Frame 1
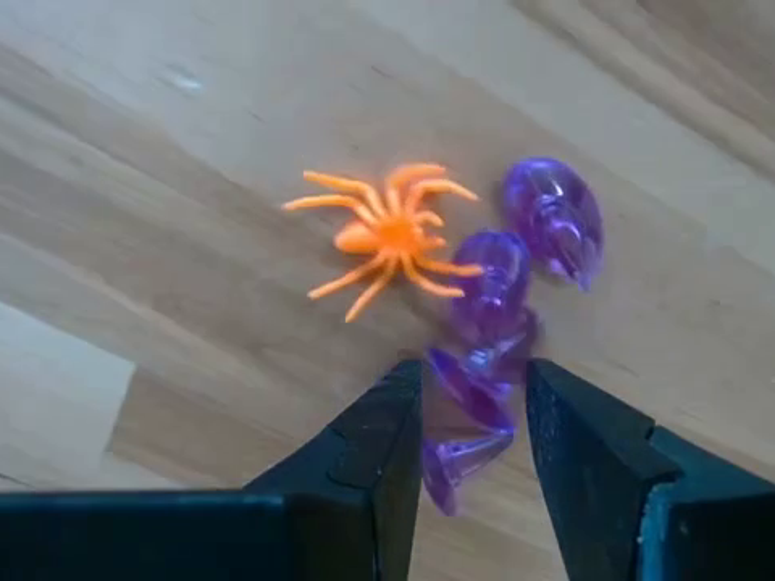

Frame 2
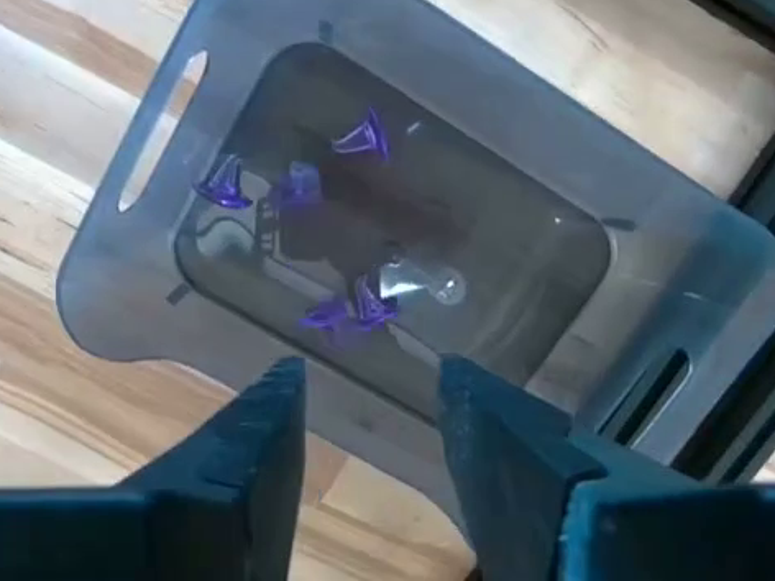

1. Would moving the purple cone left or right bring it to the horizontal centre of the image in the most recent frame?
Right
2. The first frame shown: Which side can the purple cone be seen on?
Right
